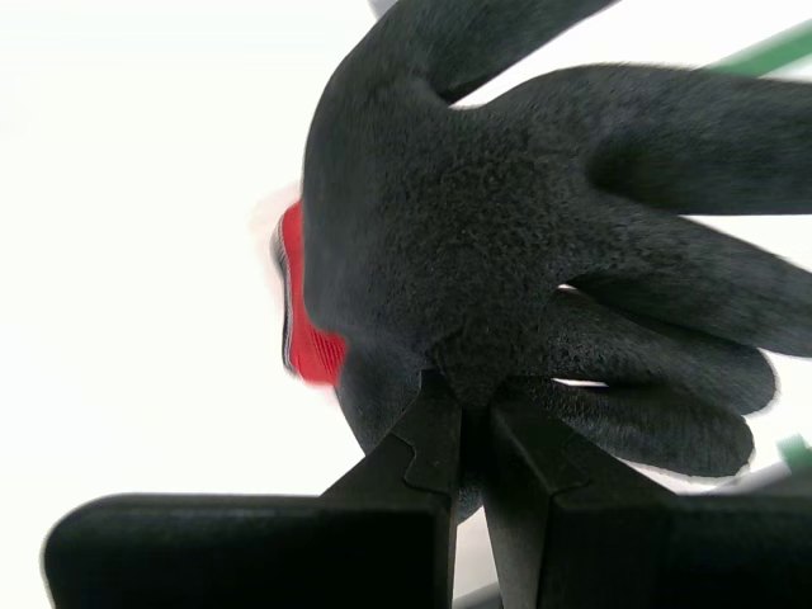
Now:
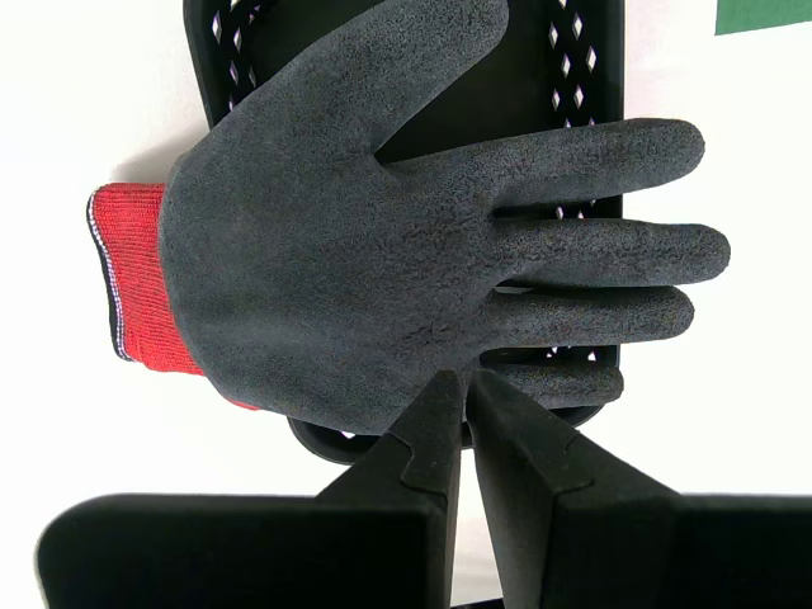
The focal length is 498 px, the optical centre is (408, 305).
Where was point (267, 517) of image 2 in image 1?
on the gripper
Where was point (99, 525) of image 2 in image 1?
on the gripper
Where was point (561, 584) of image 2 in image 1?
on the gripper
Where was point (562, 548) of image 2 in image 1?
on the gripper
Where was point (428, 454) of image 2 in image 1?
on the gripper
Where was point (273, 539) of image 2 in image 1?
on the gripper
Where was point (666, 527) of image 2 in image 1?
on the gripper
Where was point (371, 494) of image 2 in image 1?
on the gripper
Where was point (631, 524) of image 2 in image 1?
on the gripper
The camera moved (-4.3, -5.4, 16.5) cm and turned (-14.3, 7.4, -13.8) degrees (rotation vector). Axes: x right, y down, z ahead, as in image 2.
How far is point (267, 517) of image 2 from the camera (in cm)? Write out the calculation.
In image 1: it moves with the camera, so can't triangulate
Depth by eye ≈ 3.3 cm
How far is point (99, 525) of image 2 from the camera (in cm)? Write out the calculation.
In image 1: it moves with the camera, so can't triangulate
Depth by eye ≈ 3.4 cm
